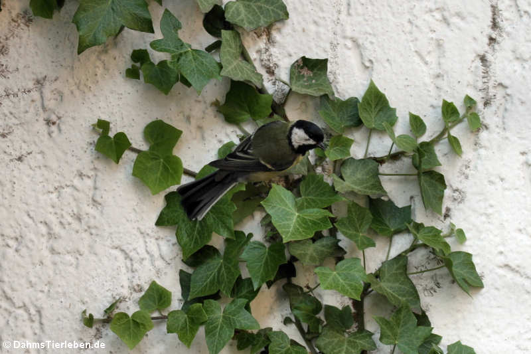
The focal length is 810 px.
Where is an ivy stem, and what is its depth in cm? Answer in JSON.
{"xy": [426, 270], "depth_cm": 68.7}
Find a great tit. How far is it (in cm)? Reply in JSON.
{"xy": [251, 163], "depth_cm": 68.4}
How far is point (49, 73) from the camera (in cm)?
70.6
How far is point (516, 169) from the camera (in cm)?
71.3
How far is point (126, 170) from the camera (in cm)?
70.4
